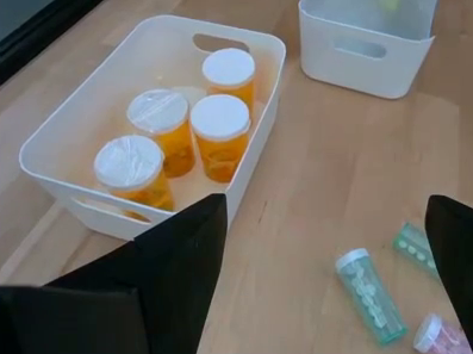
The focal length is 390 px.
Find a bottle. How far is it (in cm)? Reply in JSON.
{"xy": [159, 107], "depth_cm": 29.6}
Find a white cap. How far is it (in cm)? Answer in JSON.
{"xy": [219, 118], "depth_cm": 29.4}
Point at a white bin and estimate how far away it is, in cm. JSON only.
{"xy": [156, 59], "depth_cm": 37.3}
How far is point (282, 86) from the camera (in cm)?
42.9
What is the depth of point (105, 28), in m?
0.485
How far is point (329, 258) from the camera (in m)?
0.301
